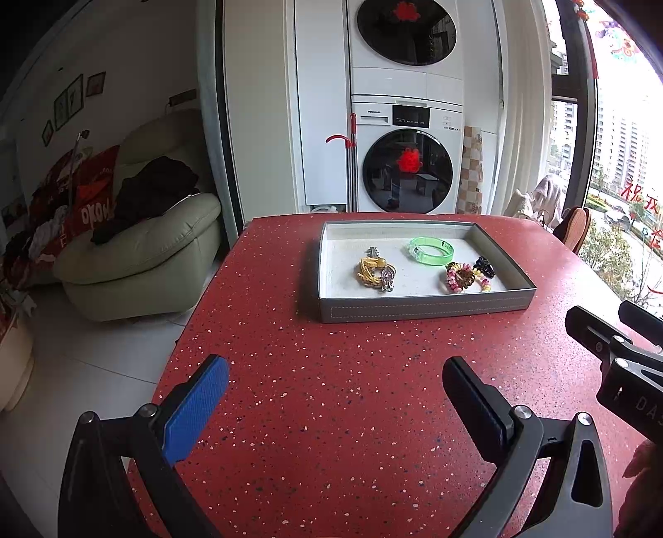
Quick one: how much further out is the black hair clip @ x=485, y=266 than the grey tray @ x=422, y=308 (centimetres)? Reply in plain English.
The black hair clip @ x=485, y=266 is farther by 6.5 centimeters.

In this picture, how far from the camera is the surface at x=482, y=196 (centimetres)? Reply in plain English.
Estimated at 131.3 centimeters.

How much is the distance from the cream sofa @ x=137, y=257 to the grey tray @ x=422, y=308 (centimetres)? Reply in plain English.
Somewhere around 100.1 centimeters.

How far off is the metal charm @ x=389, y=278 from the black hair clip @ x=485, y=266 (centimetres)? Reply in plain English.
15.9 centimeters

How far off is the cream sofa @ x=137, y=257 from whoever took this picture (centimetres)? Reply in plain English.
Roughly 77.0 centimeters.

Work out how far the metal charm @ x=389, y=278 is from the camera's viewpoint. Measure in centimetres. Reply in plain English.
It's 33.0 centimeters away.

